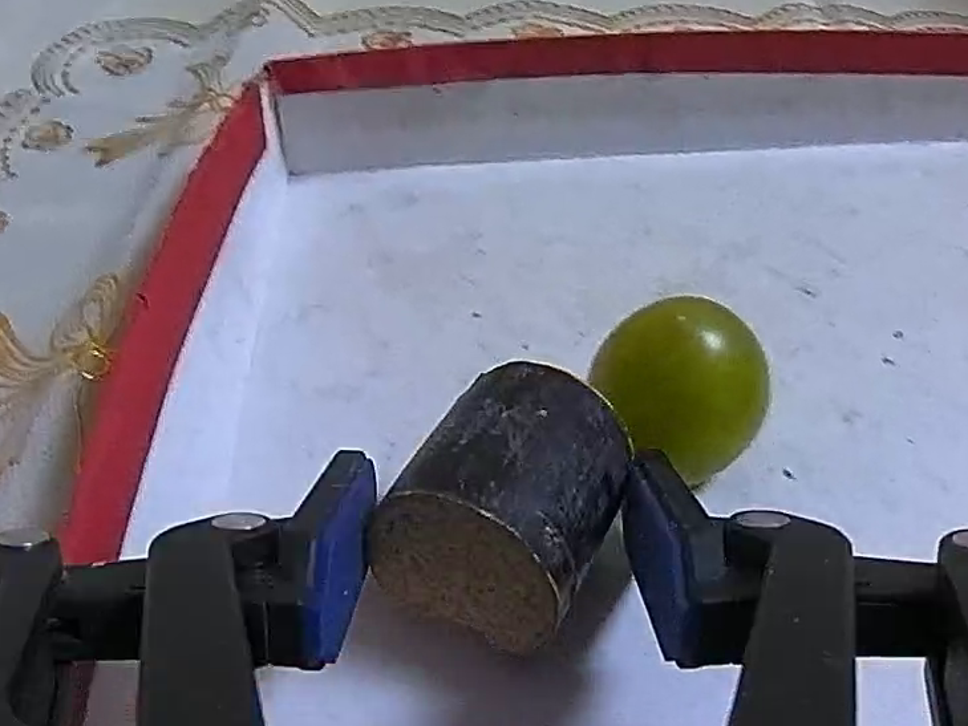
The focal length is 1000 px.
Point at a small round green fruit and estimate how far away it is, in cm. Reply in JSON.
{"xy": [680, 384], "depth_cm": 16.8}
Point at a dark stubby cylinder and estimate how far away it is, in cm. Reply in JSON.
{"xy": [509, 505], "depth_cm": 13.0}
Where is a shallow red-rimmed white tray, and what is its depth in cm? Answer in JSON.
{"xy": [772, 53], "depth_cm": 25.8}
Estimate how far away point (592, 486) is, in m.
0.139
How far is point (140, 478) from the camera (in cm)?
15.8
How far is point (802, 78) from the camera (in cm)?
26.1
